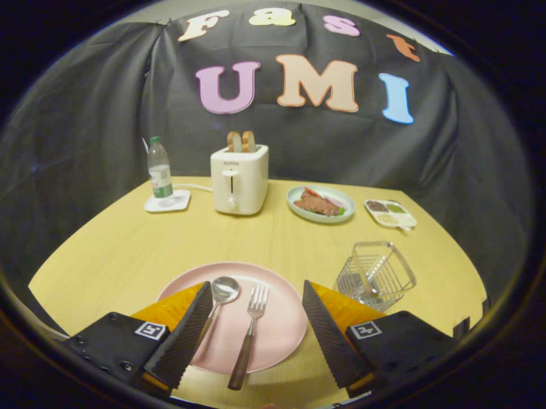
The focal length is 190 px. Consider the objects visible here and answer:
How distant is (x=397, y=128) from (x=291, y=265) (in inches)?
30.60

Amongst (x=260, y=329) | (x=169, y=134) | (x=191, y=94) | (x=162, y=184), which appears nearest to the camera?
(x=260, y=329)

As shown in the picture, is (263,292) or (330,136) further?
(330,136)

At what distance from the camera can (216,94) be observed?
25.32 inches

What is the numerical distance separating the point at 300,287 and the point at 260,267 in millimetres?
77

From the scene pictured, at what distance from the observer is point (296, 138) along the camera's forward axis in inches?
28.12

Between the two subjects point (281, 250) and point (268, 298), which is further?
point (281, 250)

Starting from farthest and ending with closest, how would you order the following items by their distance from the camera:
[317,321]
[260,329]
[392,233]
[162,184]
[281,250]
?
[162,184] → [392,233] → [281,250] → [260,329] → [317,321]

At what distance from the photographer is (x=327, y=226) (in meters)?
0.45

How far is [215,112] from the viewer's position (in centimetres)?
68.6

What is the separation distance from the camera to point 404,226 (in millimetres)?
425

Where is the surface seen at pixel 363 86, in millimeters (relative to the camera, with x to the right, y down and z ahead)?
(385, -572, 552)

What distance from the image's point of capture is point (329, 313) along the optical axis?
0.09m

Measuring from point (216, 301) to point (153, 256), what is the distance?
191mm

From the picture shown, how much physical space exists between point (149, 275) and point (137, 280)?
2.8 cm

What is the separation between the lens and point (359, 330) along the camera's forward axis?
0.06 metres

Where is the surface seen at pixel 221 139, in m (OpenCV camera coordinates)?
(-0.220, -0.329, 0.748)

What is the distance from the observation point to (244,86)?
24.35 inches

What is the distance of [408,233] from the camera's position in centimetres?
41.9

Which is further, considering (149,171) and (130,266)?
(149,171)

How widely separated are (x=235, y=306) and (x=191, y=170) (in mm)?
779

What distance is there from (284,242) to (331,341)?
323mm

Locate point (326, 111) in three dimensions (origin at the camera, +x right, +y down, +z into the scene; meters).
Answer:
(0.218, -0.432, 0.640)
